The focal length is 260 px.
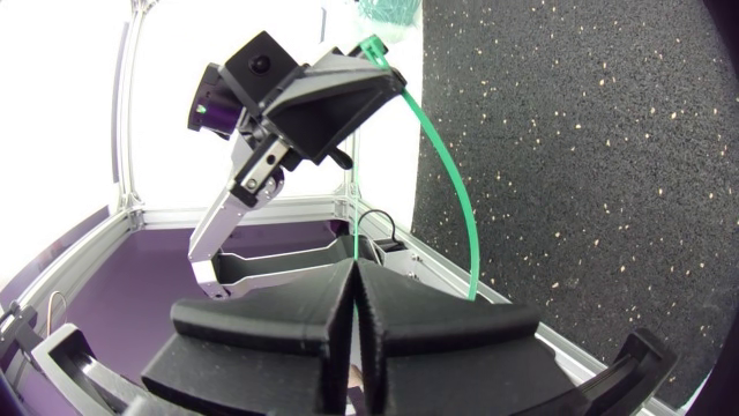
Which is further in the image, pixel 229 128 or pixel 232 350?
pixel 229 128

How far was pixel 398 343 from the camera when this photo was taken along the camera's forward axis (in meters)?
0.038

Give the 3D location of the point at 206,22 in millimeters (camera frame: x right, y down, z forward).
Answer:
(-472, -533, 580)

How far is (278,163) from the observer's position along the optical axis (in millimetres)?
172

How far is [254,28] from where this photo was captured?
64.5 centimetres

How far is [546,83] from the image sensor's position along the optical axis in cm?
22.8

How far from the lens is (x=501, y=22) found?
0.874 feet

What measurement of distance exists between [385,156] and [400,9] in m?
0.364

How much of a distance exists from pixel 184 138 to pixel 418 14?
71.6 cm

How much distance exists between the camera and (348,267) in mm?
91

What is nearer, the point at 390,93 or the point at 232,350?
the point at 232,350

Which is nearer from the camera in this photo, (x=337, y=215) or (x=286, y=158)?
(x=286, y=158)

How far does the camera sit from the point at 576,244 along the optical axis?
0.208 m

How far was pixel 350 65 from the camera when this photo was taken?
0.408 feet

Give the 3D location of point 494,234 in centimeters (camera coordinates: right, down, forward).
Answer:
(18.9, 5.4, 32.9)

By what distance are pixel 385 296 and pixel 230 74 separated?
180 millimetres

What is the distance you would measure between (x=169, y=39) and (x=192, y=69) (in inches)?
5.89
